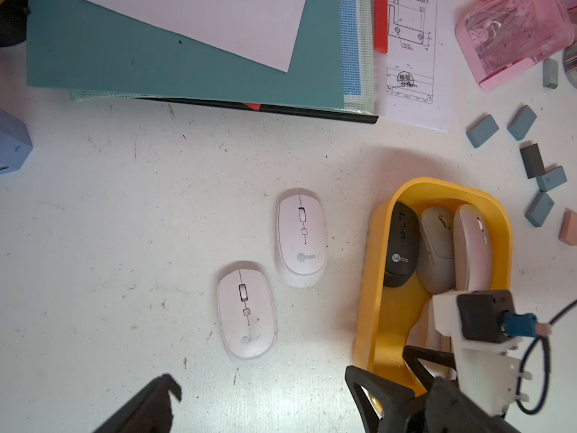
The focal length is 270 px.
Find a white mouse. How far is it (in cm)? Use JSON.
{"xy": [301, 233], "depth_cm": 30.2}
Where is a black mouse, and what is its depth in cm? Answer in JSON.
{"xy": [404, 223], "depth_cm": 33.0}
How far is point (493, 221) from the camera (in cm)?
32.3
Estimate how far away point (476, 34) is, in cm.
38.4
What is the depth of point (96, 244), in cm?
28.3
